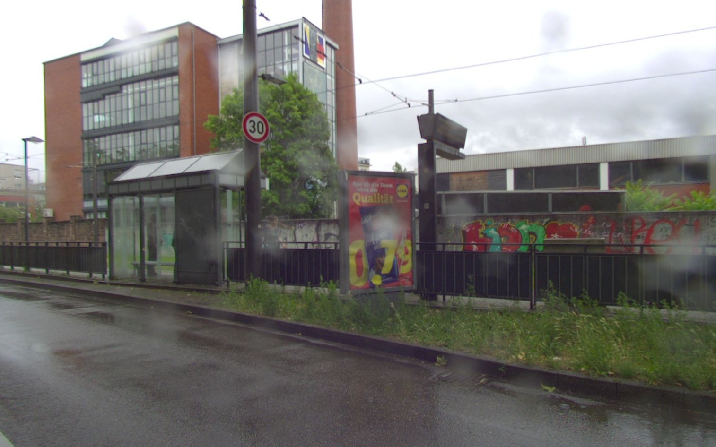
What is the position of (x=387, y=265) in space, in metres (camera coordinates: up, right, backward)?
(-0.65, 0.46, -7.41)

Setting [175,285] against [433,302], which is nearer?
[433,302]

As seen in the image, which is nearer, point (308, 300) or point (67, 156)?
point (308, 300)

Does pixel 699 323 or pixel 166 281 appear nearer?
pixel 699 323

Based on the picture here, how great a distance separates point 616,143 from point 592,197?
3567 mm

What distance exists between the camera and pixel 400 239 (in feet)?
24.8

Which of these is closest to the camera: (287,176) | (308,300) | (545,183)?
(308,300)

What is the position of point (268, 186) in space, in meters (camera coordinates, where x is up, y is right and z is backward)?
(0.90, -2.28, -11.98)

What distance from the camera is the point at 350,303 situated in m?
8.33

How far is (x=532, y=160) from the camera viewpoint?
73.9 ft

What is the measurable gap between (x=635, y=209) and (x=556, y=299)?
39.3 feet

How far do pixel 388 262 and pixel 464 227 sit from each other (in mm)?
10388

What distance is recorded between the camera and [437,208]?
8.02 metres

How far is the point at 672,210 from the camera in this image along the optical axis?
16156 millimetres

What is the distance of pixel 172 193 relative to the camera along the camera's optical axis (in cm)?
1375

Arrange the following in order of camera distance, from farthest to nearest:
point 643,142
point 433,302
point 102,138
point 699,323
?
point 102,138 > point 643,142 > point 433,302 > point 699,323

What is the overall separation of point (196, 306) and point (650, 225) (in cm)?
1433

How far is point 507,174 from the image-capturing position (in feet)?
75.7

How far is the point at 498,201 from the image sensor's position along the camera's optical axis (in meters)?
17.0

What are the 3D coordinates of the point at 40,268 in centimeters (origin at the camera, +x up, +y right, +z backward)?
(-141, -1025, -1520)

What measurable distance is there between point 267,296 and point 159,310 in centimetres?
312

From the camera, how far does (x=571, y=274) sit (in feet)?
22.6

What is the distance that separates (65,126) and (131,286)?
41.1 meters
